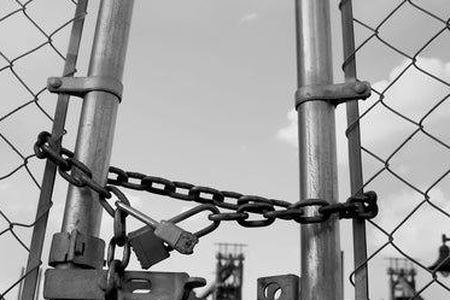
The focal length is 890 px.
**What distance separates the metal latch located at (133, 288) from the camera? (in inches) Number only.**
37.8

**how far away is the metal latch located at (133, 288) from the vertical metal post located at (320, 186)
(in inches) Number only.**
10.2

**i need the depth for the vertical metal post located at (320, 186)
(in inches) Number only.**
41.5

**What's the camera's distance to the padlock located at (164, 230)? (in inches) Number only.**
37.9

